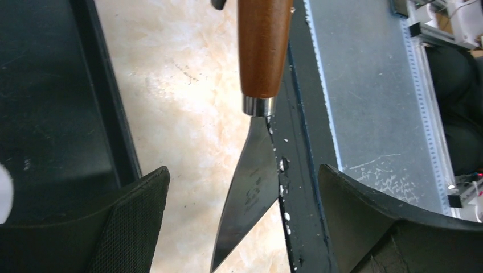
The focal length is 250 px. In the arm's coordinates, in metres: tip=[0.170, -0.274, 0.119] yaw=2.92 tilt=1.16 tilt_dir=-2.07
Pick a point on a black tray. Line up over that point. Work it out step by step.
Black tray: pixel (69, 160)
Where the gripper would land: (245, 168)
Gap right in the picture ~ -0.096 m
Gap up in the picture ~ 0.009 m
Picture right, in the arm's axes = (cos(yaw), sin(yaw)) = (cos(2.92), sin(2.92)) = (-0.976, 0.220)
Picture up, in the arm's axes = (-sin(yaw), cos(yaw)) = (-0.220, -0.976)
Move = gap right * picture right + gap up * picture up = -0.096 * (-0.976, 0.220) + 0.009 * (-0.220, -0.976) = (0.092, -0.030) m
Target = tip + move = (0.170, -0.274) + (0.092, -0.030) = (0.262, -0.304) m
Distance to move = sqrt(0.092**2 + (-0.030)**2) = 0.097 m
Lined up before moving (within 0.02 m)? 0.097 >= 0.02, so no
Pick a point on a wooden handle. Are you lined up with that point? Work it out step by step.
Wooden handle: pixel (263, 14)
Where the gripper would land: (245, 168)
Gap right in the picture ~ -0.024 m (measured in the arm's xy plane; from this camera angle, the point appears right of the landing spot)
Gap up in the picture ~ 0.061 m
Picture right, in the arm's axes = (cos(yaw), sin(yaw)) = (cos(2.92), sin(2.92)) = (-0.976, 0.220)
Picture up, in the arm's axes = (-sin(yaw), cos(yaw)) = (-0.220, -0.976)
Move = gap right * picture right + gap up * picture up = -0.024 * (-0.976, 0.220) + 0.061 * (-0.220, -0.976) = (0.010, -0.065) m
Target = tip + move = (0.170, -0.274) + (0.010, -0.065) = (0.180, -0.339) m
Distance to move = sqrt(0.010**2 + (-0.065)**2) = 0.066 m
Lined up (within 0.02 m)? 0.066 >= 0.02, so no
